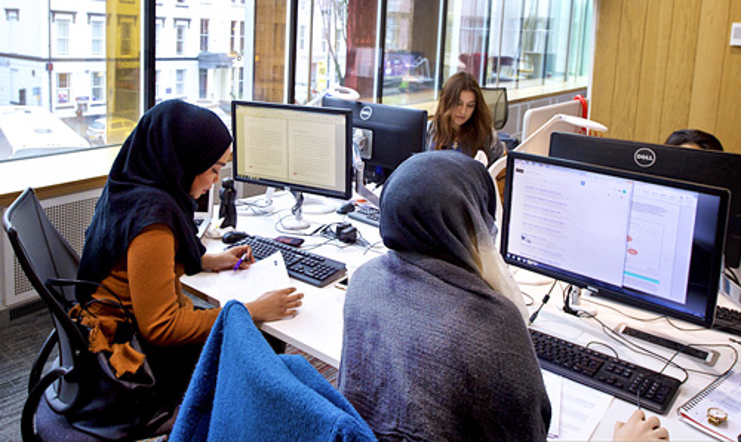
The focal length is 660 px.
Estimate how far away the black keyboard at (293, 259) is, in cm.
219.5
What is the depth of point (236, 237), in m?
2.463
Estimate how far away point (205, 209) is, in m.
2.631
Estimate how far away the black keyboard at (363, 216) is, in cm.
285.4
